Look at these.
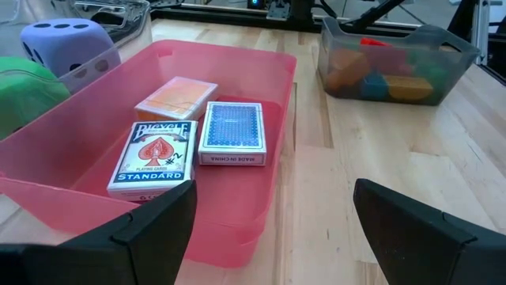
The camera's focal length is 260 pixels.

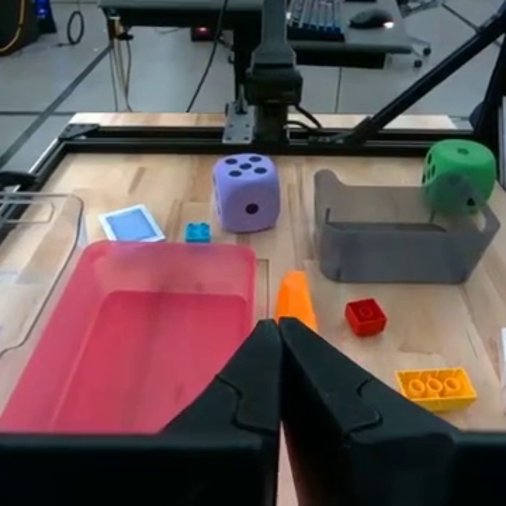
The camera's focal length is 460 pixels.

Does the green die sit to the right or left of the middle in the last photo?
right

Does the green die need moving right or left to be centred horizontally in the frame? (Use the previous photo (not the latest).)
right

